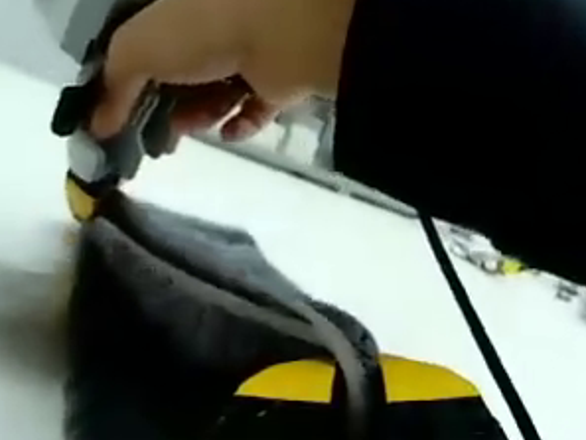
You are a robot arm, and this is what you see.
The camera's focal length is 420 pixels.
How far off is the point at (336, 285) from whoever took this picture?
48.1 cm.
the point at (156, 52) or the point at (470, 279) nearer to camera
The point at (156, 52).
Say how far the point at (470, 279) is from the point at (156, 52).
86.4 cm.
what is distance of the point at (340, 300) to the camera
44.0 cm.
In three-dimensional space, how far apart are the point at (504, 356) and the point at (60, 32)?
52.8 cm.
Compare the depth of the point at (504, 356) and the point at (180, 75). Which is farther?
The point at (504, 356).
